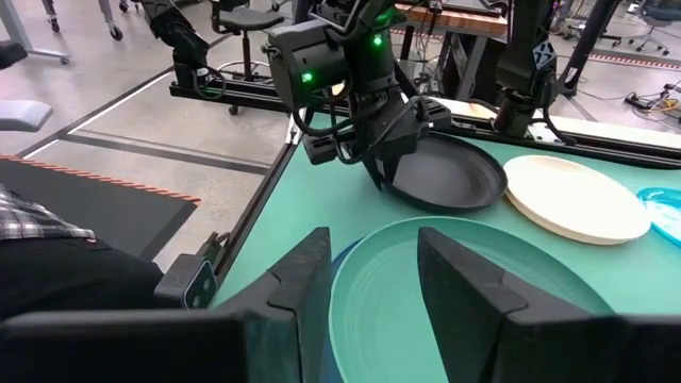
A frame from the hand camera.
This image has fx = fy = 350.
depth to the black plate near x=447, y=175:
50.9 cm
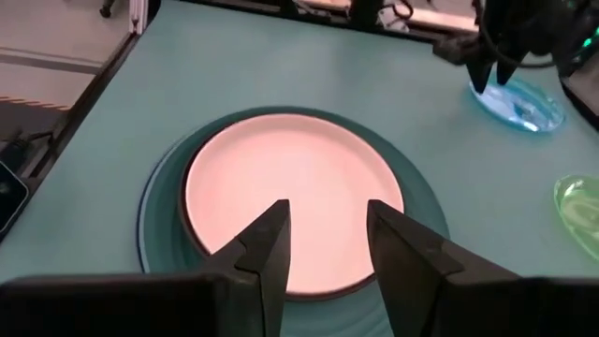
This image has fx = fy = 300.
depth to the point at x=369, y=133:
31.9 cm
